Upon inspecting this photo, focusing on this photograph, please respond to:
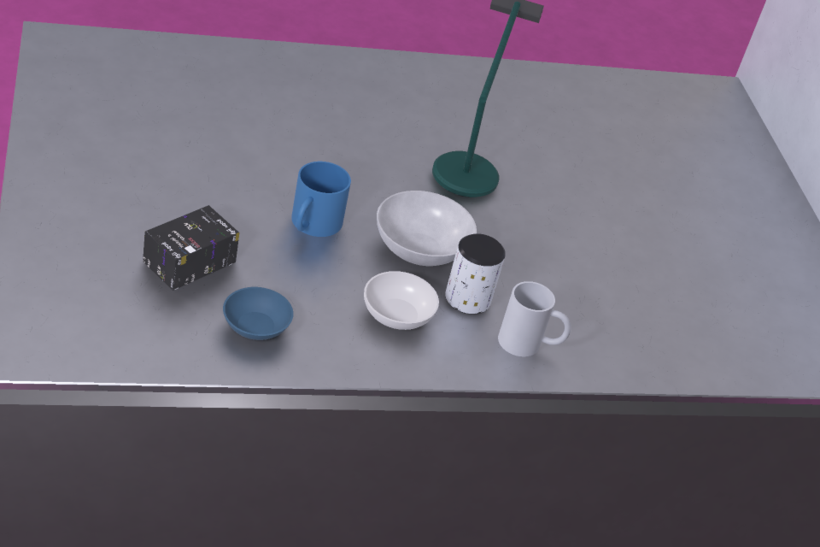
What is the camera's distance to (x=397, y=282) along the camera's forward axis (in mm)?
2091

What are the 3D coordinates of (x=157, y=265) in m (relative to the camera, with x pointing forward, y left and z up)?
(2.021, 0.381, 0.012)

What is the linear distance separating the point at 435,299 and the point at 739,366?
1.637 feet

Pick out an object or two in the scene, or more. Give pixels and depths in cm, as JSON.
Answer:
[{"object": "mug", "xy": [320, 198], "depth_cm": 212.0}, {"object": "bowl", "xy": [401, 300], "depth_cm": 208.7}]

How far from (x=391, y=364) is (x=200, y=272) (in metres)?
0.327

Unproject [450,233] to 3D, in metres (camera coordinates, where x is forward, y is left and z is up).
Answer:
(2.215, -0.067, 0.066)

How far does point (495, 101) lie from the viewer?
101.04 inches

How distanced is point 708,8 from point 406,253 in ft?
8.625

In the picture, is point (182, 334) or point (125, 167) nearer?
point (182, 334)

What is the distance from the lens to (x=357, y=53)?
102.51 inches

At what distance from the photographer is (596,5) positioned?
4.274 meters

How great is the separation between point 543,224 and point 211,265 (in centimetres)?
59.8

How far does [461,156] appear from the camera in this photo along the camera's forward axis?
7.804ft

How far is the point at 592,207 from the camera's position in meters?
2.368

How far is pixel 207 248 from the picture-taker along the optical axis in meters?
2.015

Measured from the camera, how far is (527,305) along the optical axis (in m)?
2.063

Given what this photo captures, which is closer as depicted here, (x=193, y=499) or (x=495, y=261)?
(x=193, y=499)

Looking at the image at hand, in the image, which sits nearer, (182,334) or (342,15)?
(182,334)
